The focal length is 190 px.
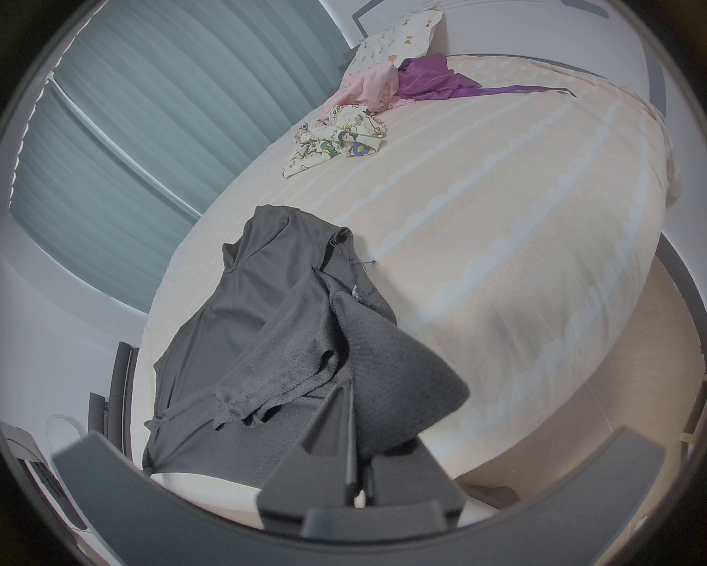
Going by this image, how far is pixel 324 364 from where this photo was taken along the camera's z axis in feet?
0.434

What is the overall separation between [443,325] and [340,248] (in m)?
0.112

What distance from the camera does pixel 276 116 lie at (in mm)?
1083

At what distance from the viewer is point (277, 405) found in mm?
132

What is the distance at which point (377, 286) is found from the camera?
0.156m

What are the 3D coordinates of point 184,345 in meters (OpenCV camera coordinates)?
(-0.301, 0.112, 0.263)

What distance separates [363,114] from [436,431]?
41.5 cm

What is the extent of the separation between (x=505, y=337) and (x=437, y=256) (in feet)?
0.251

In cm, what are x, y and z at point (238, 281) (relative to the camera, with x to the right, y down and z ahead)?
(-16.5, -0.2, 25.2)

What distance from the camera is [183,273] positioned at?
58.2 centimetres

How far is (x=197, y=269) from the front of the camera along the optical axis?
475 millimetres

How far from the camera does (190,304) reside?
0.381 meters

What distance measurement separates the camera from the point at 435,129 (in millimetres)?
233

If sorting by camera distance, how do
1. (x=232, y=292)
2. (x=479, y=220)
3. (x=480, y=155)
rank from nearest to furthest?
(x=479, y=220)
(x=480, y=155)
(x=232, y=292)

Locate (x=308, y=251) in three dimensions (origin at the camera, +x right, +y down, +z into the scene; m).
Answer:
(-0.050, -0.035, 0.209)

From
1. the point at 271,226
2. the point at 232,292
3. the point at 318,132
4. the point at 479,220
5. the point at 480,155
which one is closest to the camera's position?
the point at 479,220

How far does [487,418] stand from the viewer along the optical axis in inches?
3.13

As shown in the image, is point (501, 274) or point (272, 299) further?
point (272, 299)

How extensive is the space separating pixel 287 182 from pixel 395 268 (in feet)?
1.198

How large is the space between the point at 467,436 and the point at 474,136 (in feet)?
1.027

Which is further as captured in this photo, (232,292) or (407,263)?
(232,292)

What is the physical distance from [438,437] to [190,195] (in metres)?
1.915

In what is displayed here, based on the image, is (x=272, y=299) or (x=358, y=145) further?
(x=358, y=145)
